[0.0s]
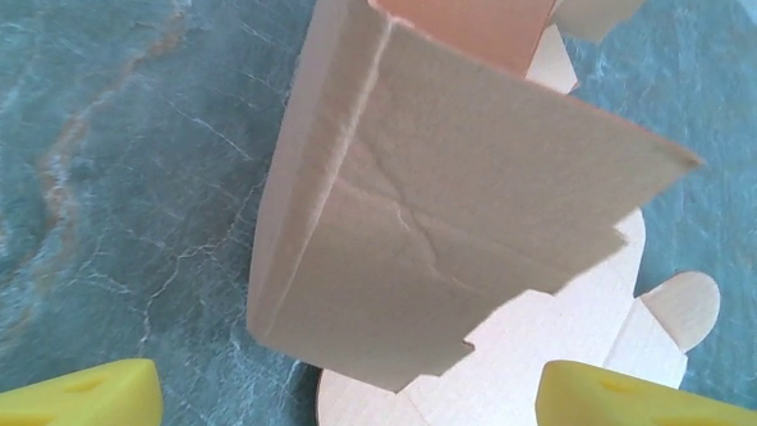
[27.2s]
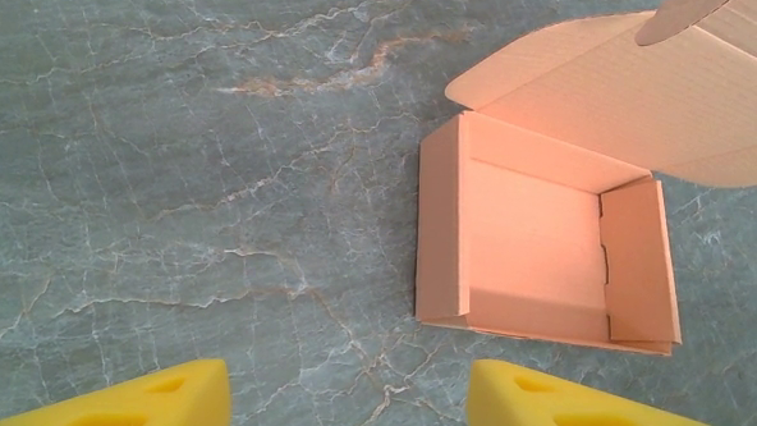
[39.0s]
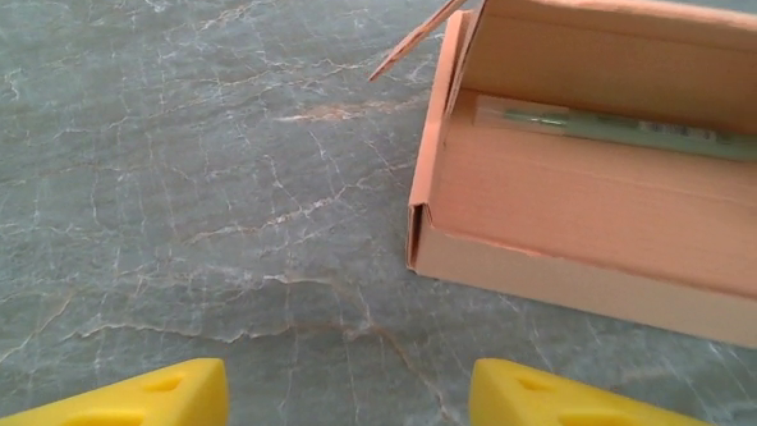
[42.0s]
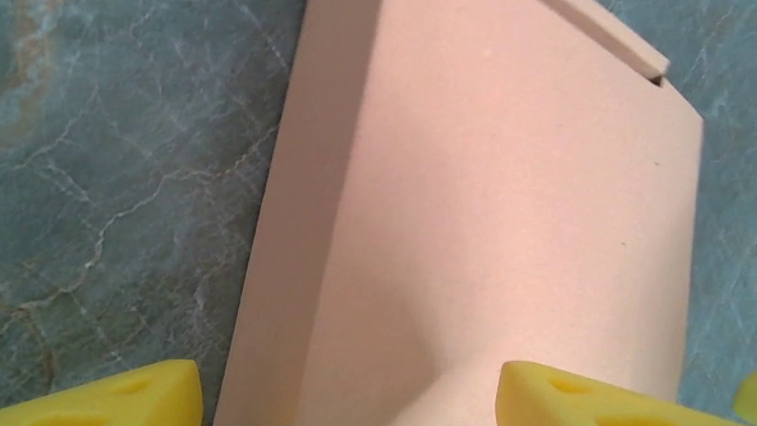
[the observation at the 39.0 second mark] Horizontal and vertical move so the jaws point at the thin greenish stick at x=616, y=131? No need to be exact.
Right by 11 cm / up by 1 cm.
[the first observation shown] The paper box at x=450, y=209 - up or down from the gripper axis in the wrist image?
Up.
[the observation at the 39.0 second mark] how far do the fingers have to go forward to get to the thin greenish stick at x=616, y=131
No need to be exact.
13 cm.
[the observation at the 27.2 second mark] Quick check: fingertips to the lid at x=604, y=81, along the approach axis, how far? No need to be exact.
15 cm.
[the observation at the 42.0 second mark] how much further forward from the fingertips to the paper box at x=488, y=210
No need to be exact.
3 cm.
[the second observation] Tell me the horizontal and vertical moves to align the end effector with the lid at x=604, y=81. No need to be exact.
Right by 11 cm / up by 2 cm.
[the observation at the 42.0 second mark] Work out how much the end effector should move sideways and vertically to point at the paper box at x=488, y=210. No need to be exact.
Right by 3 cm / up by 2 cm.
